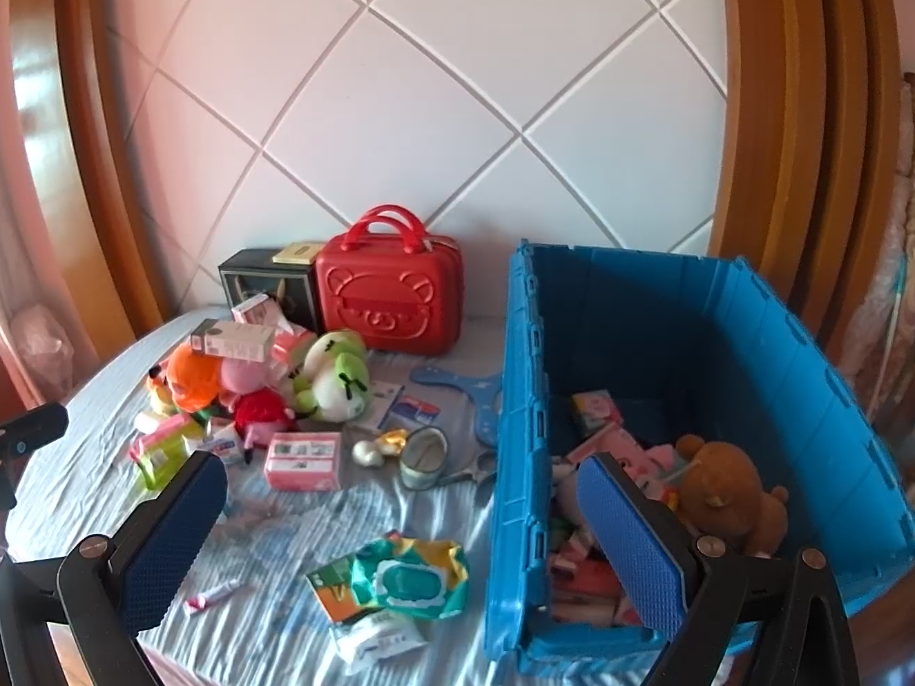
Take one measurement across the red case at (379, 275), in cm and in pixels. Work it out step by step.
Real size ≈ 27.9 cm
Edge pixels: (315, 268), (463, 286)
Size in the image = √((463 - 315)² + (286 - 268)²) = 149 px
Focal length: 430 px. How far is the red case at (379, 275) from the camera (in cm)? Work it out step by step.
Distance = focal length · real size / size in the image = 430 · 27.9 / 149 = 80.5 cm
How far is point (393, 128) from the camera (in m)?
0.777
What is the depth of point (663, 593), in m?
0.062
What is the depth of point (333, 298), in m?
0.816
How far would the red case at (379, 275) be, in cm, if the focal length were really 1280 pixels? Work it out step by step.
Distance = focal length · real size / size in the image = 1280 · 27.9 / 149 = 239.7 cm
